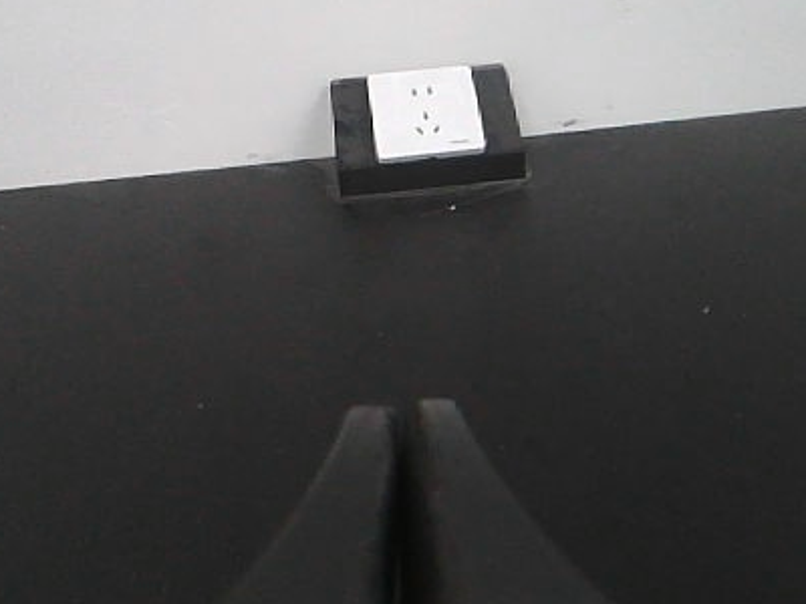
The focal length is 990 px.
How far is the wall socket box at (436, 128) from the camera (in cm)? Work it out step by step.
True size: about 14.3 cm
Opposite edges: (336, 139), (516, 121)
Apparent size = sqrt((516 - 336)^2 + (139 - 121)^2) = 181 px
Depth = focal length * true size / apparent size = 990 * 14.3 / 181 = 78.2 cm
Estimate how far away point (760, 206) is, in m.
0.703
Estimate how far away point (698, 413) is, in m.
0.501
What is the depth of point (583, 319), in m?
0.588
